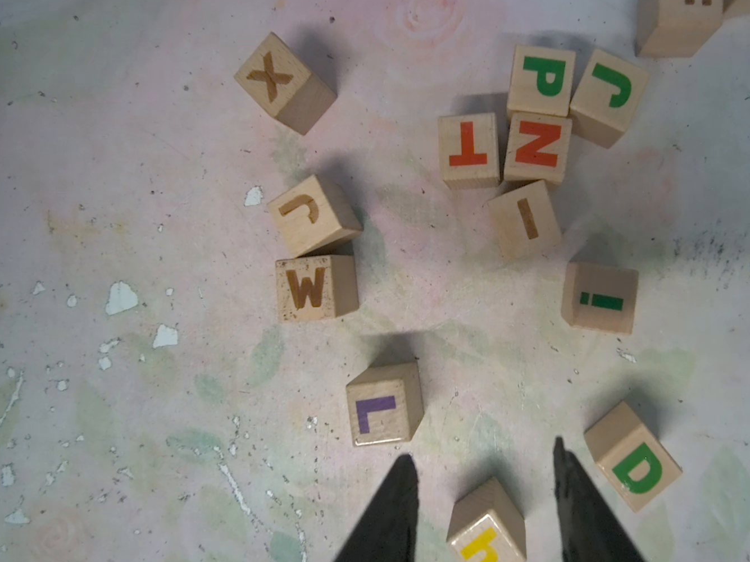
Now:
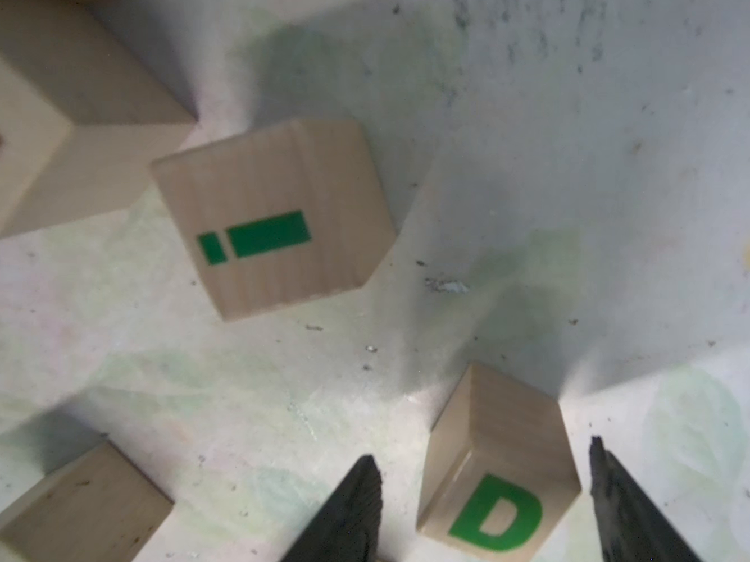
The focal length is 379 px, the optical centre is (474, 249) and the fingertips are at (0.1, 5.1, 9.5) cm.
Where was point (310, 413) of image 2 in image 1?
[528, 393]
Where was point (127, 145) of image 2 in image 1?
[551, 246]
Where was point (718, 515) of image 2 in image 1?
out of view
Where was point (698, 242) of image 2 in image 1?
out of view
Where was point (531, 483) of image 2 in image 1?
[661, 457]
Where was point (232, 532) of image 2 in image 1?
[442, 448]
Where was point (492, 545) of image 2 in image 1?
[630, 487]
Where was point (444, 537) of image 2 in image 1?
[609, 471]
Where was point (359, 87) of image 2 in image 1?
[626, 259]
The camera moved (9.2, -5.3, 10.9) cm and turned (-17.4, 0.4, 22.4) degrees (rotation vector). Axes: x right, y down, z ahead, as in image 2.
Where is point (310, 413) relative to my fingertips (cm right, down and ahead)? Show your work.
Match in image 1: (528, 393)
Lens distortion: small
Corrected for the turn = (528, 393) rotated by (17.4, -0.4, -22.4) degrees = (549, 246)
Disparity in x = 549 − 310 = 239 px
Pixels from centre = 549 − 474 = 75 px
Depth = (focal length × move right − pixels from centre × move ahead) / disparity = (379 × 9.2 − 75 × 10.9) / 239 = (3486.8 − 817.5) / 239 = 2669.3 / 239 = 11.2 cm
Right of the camera ≈ -4.9 cm
Down from the camera ≈ 4.5 cm
Offset = (right, down, depth) − fingertips = (-4.9, 4.5, 11.2) − (0.1, 5.1, 9.5) = (-5.0, -0.6, 1.7) cm
Between the fingers? no
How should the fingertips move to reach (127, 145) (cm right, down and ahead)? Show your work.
Match in image 1: (551, 246)
Lens distortion: small
Corrected for the turn = (551, 246) rotated by (17.4, -0.4, -22.4) degrees = (522, 99)
Disparity in x = 522 − 127 = 395 px
Pixels from centre = 522 − 474 = 48 px
Depth = (focal length × move right − pixels from centre × move ahead) / disparity = (379 × 9.2 − 48 × 10.9) / 395 = (3486.8 − 523.2) / 395 = 2963.6 / 395 = 7.5 cm
Right of the camera = (x − centre x) × depth / focal length = (127 − 474) × 7.5 / 379 = -6.9 cm
Down from the camera = (y − centre y) × depth / focal length = (145 − 249) × 7.5 / 379 = -2.1 cm
Offset = (right, down, depth) − fingertips = (-6.9, -2.1, 7.5) − (0.1, 5.1, 9.5) = (-7.0, -7.2, -2.0) cm
Between the fingers? no
